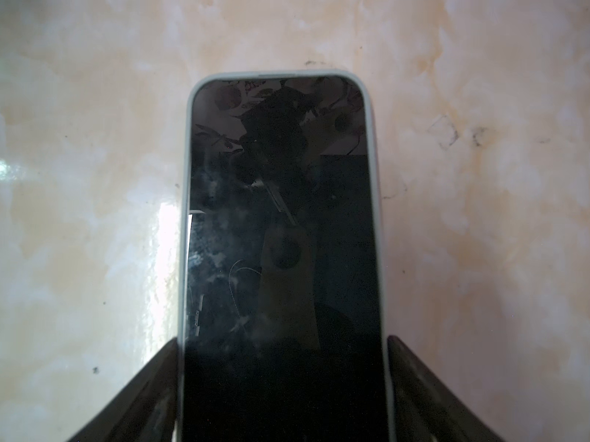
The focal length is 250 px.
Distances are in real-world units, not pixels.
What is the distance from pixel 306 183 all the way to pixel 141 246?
0.229 ft

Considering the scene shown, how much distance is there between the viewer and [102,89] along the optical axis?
0.101 meters

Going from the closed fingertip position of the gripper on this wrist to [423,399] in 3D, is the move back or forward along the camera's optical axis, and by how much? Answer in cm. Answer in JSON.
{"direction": "back", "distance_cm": 2.5}

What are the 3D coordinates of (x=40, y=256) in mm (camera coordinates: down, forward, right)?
(13, 94, -101)

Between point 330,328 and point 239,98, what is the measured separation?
8.7 cm

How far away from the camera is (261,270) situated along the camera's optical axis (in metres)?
0.089

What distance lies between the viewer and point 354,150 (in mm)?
95

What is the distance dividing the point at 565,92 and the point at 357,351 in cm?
14.4

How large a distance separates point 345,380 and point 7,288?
0.132m

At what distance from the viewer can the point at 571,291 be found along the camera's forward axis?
0.358ft

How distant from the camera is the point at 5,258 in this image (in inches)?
3.67

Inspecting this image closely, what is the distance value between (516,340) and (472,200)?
55 mm

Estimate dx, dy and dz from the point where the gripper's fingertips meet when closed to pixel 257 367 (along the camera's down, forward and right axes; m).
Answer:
(0.000, -0.010, -0.010)

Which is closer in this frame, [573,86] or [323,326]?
[323,326]

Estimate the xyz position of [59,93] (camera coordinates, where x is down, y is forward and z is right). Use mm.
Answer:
(-51, 100, -101)

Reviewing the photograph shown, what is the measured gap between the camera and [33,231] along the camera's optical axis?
9.5 centimetres

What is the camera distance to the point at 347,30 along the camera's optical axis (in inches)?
4.42

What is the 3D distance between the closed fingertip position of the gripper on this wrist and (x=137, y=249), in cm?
7.0

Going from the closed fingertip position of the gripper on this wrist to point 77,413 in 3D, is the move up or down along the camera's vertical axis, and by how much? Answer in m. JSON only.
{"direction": "down", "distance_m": 0.019}

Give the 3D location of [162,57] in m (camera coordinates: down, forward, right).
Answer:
(-0.067, 0.105, -0.059)

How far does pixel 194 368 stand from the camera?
0.086 metres

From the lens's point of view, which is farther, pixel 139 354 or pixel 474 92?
pixel 474 92

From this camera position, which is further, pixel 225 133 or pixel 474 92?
pixel 474 92

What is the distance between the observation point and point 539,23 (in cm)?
12.0
